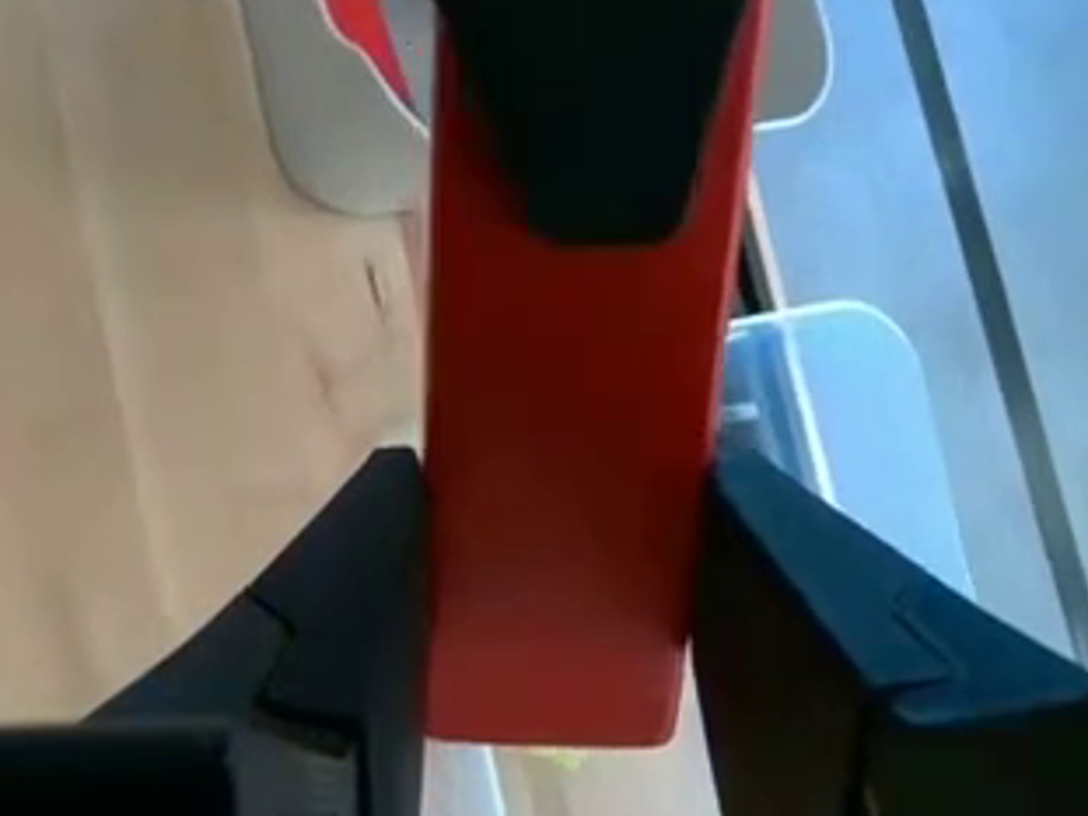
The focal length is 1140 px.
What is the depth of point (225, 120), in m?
0.316
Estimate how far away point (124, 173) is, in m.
0.300
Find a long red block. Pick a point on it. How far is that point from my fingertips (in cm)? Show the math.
Where the fingertips would meet: at (548, 489), depth ≈ 10.9 cm
Long red block: at (575, 344), depth ≈ 9.0 cm
Ahead = object depth - fingertip depth = 9.0 - 10.9 = -1.9 cm
Right of the fingertips ≈ 0.0 cm
Down from the fingertips ≈ -1.5 cm
Total distance = sqrt(ahead^2 + right^2 + down^2) = sqrt((-1.9)^2 + 0.0^2 + (-1.5)^2) = 2.4 cm
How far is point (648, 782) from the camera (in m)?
0.340
